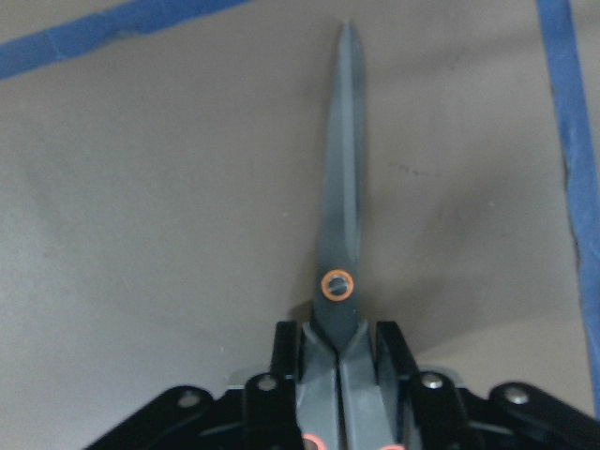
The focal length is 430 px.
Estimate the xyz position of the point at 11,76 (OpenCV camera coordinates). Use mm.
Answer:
(-94, -47, 139)

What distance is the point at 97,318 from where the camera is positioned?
0.508 feet

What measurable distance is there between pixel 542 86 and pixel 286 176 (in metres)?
0.09

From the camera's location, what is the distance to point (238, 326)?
6.14 inches

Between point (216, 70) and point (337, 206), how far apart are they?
0.06 meters

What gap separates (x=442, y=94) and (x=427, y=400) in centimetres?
9.2

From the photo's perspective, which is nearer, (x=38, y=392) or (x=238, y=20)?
(x=238, y=20)

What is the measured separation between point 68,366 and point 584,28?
209 millimetres

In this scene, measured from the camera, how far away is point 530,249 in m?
0.15

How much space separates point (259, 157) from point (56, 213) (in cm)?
7.2

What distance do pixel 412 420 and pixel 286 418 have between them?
0.094 feet

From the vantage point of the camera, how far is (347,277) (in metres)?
0.15

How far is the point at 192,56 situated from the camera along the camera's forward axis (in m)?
0.14

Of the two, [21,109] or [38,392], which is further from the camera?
[38,392]

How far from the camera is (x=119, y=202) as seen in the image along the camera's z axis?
5.77 inches

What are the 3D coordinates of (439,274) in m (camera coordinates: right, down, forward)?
(0.047, 0.018, 0.152)

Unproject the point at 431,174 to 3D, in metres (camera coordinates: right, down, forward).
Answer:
(0.043, -0.016, 0.145)

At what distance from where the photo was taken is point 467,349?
6.24 inches

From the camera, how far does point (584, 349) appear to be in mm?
158

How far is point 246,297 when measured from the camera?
0.504 ft
